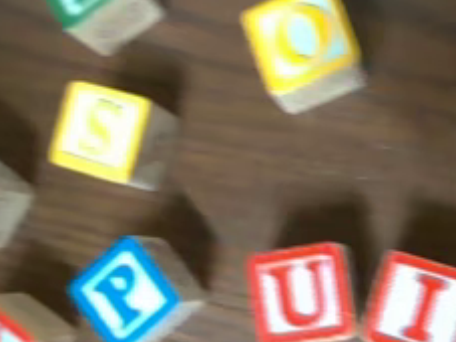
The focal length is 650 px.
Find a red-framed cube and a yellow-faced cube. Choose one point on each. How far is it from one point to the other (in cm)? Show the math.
Red-framed cube: at (426, 294), depth ≈ 19.6 cm
Yellow-faced cube: at (115, 131), depth ≈ 22.2 cm
Gap in the image plane ≈ 11.3 cm
Depth gap = 22.2 - 19.6 = 2.6 cm
Total distance = √(gap in the image plane² + depth gap²) = √(11.3² + 2.6²) = 11.6 cm
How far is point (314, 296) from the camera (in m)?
0.205
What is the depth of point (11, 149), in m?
0.267
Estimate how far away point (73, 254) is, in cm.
25.9
